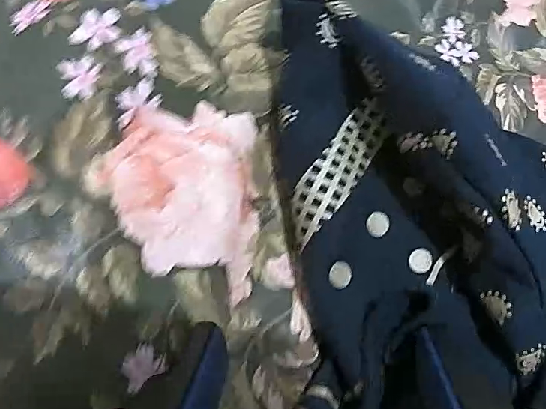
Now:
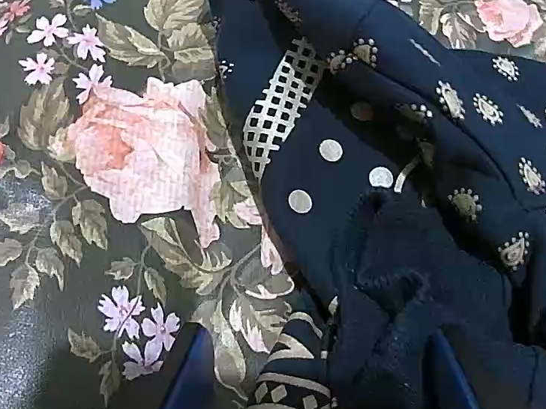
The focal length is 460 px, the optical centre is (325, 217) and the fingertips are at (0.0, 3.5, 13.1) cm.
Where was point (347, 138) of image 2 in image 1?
[396, 213]
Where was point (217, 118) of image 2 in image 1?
[264, 160]
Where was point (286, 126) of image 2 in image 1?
[342, 195]
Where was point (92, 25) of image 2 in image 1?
[146, 28]
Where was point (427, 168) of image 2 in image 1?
[465, 259]
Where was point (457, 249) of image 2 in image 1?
[477, 339]
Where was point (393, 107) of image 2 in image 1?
[453, 200]
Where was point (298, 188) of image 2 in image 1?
[340, 260]
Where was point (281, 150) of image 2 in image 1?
[332, 219]
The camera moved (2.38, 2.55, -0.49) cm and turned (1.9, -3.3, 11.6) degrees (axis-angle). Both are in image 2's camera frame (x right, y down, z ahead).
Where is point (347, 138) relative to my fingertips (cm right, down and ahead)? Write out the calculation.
Match in image 1: (396, 213)
Lens distortion: small
Corrected for the turn = (396, 213) rotated by (-1.9, 3.3, -11.6) degrees = (422, 211)
Disparity in x = 422 - 347 = 75 px
Pixels from centre = 422 - 325 = 97 px
Depth = (focal length · move right - pixels from centre · move ahead) / disparity = (460 · 2.38 - 97 · (-0.49)) / 75 = (1094.8 - (-47.53)) / 75 = 1142.33 / 75 = 15.2 cm
Right of the camera = (x - centre x) · depth / focal length = (347 - 325) · 15.2 / 460 = 0.7 cm
Down from the camera = (y - centre y) · depth / focal length = (138 - 217) · 15.2 / 460 = -2.6 cm
Offset = (right, down, depth) - fingertips = (0.7, -2.6, 15.2) - (0.0, 3.5, 13.1) = (0.7, -6.1, 2.1) cm
If I closed now, would that point be between the fingertips? no
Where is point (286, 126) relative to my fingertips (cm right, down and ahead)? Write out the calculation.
Match in image 1: (342, 195)
Lens distortion: small
Corrected for the turn = (342, 195) rotated by (-1.9, 3.3, -11.6) degrees = (365, 204)
Disparity in x = 365 - 286 = 79 px
Pixels from centre = 365 - 325 = 40 px
Depth = (focal length · move right - pixels from centre · move ahead) / disparity = (460 · 2.38 - 40 · (-0.49)) / 79 = (1094.8 - (-19.6)) / 79 = 1114.4 / 79 = 14.1 cm
Right of the camera = (x - centre x) · depth / focal length = (286 - 325) · 14.1 / 460 = -1.2 cm
Down from the camera = (y - centre y) · depth / focal length = (126 - 217) · 14.1 / 460 = -2.8 cm
Offset = (right, down, depth) - fingertips = (-1.2, -2.8, 14.1) - (0.0, 3.5, 13.1) = (-1.2, -6.3, 1.0) cm
If I closed now, would that point be between the fingertips? no
